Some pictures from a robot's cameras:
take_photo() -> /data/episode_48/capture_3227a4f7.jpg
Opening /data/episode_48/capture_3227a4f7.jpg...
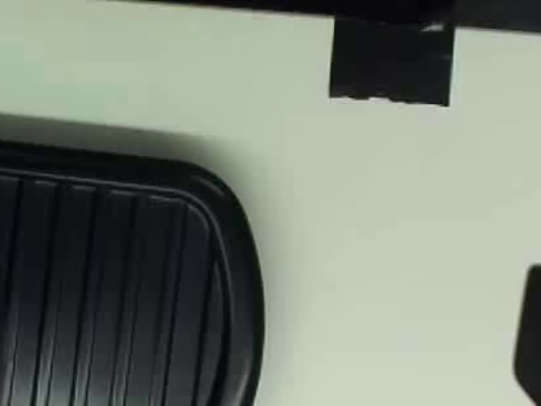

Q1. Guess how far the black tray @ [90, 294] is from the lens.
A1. 16.7 inches

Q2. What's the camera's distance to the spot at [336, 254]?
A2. 17.1 inches

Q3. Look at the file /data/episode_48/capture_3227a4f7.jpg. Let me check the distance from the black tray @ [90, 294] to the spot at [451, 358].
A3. 6.2 inches

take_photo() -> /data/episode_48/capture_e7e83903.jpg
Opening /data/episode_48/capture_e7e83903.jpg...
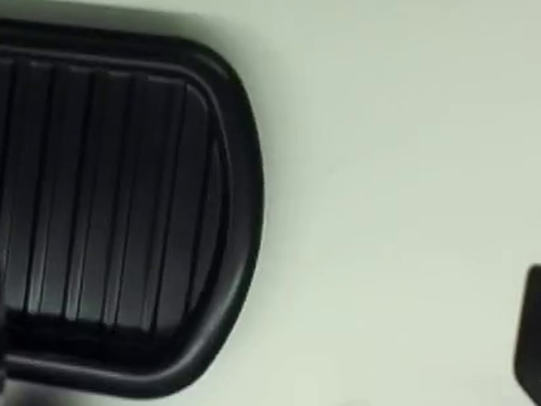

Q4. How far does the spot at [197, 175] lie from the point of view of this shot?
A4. 16.3 inches

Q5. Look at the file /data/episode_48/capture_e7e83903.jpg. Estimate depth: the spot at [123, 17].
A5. 16.3 inches

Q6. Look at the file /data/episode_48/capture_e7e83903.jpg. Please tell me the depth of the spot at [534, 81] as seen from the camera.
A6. 16.7 inches

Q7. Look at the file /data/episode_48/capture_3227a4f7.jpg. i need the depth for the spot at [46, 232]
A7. 16.6 inches

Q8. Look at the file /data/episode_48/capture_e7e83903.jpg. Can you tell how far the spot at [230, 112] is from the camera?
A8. 15.8 inches

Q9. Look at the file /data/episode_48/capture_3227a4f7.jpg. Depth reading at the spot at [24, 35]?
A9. 16.7 inches

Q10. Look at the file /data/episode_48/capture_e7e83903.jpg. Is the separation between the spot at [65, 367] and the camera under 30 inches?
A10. yes

